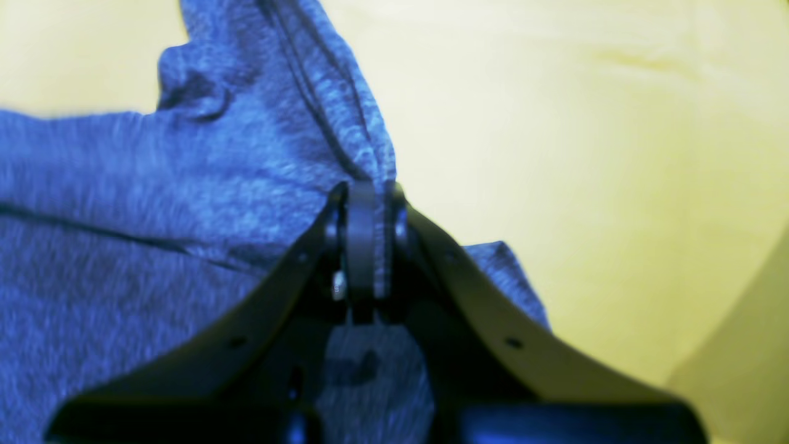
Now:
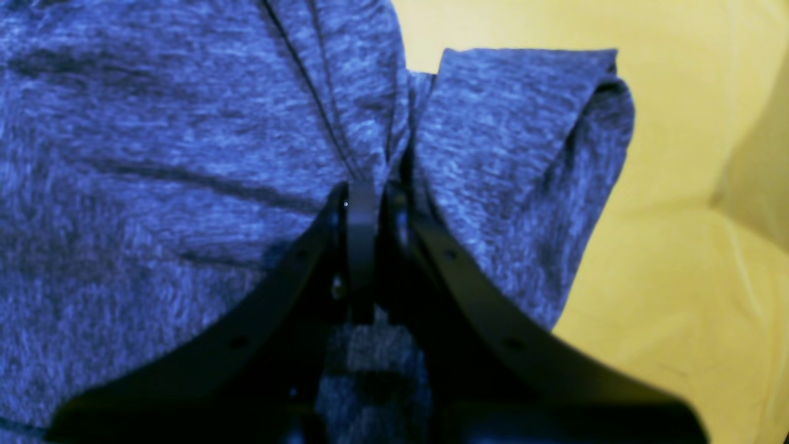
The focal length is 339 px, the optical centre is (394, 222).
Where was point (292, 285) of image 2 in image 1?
on the gripper
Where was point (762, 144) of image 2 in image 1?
[705, 367]
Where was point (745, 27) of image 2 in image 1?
[679, 276]
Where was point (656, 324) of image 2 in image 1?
out of view
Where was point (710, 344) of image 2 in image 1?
out of view
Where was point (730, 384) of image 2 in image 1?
out of view
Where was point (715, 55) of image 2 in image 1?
[652, 297]
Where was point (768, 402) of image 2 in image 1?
out of view
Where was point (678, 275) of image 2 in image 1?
out of view
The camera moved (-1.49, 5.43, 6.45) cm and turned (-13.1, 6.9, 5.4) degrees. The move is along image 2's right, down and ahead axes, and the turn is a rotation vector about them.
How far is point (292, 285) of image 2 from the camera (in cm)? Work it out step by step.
In image 1: it moves with the camera, so can't triangulate
Estimated depth: about 7.4 cm
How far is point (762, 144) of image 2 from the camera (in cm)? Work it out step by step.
In image 1: (705, 367)
Lens distortion: too large to triangulate
Estimated depth: about 15.0 cm
